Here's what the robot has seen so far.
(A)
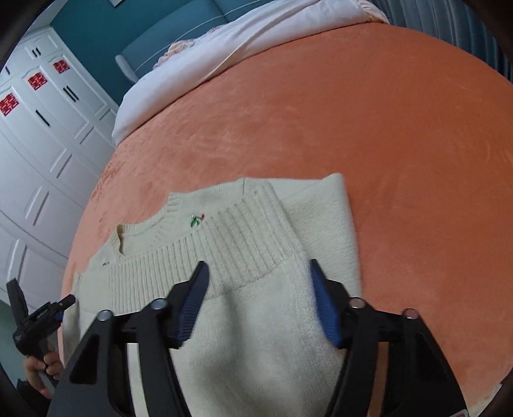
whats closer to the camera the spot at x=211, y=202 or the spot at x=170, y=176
spot at x=211, y=202
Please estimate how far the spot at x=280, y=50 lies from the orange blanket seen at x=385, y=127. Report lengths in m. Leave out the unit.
0.669
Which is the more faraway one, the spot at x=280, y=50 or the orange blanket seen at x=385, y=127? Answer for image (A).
spot at x=280, y=50
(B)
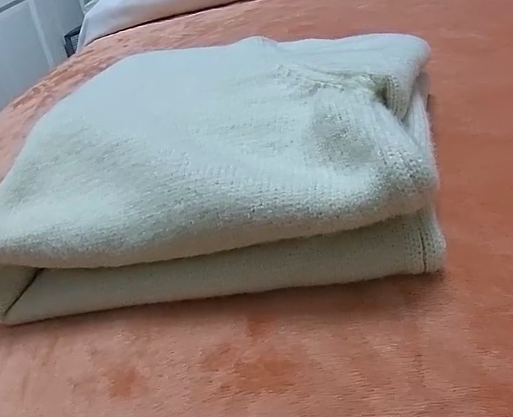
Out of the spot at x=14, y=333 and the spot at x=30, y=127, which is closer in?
spot at x=14, y=333
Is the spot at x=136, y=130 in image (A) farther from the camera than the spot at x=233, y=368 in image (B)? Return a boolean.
True
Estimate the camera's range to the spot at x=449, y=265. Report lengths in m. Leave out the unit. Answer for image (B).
0.191
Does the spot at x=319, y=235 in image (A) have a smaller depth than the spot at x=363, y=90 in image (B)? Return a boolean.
True
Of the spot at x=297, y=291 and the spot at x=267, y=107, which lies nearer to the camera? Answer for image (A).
spot at x=297, y=291
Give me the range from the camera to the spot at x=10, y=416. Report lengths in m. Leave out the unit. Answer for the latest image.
0.189
